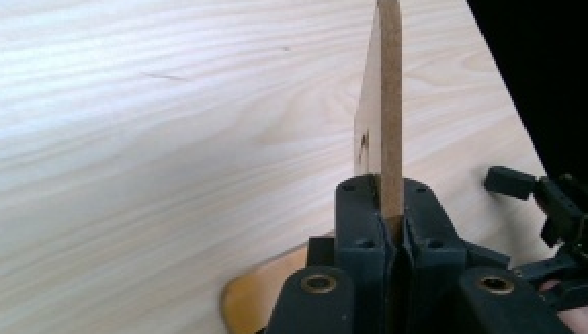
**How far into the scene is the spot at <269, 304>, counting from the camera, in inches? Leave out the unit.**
9.8

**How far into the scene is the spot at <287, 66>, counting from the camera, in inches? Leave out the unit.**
12.5

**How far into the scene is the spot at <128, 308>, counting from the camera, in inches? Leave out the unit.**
8.8

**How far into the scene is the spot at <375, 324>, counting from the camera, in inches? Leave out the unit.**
3.1

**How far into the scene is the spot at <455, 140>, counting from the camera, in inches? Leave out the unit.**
15.1

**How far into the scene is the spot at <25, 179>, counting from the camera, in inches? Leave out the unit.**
8.7

